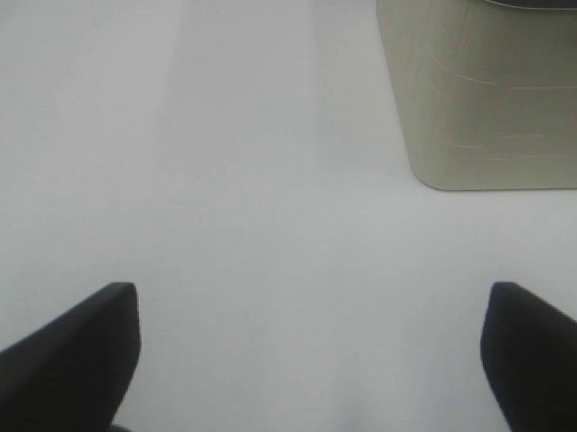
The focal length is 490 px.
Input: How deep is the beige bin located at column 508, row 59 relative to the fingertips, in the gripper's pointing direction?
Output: 0.235 metres
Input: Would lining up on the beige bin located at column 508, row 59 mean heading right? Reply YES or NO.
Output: YES
